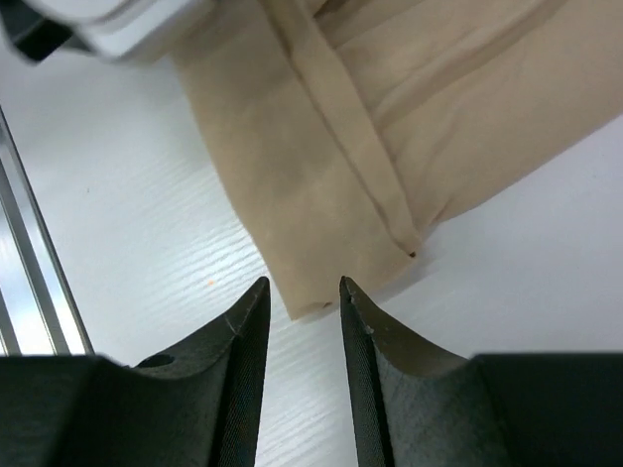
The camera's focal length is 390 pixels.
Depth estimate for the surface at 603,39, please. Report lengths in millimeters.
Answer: Looks like 214 mm.
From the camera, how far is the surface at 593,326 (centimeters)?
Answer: It's 19.3 cm away.
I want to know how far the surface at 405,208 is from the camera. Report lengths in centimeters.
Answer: 21.3 cm from the camera.
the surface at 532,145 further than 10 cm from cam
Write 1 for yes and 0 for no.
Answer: 1
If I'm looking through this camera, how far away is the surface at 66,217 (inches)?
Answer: 9.9 in or so.
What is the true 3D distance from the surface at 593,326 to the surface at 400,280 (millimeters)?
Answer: The distance is about 97 mm.
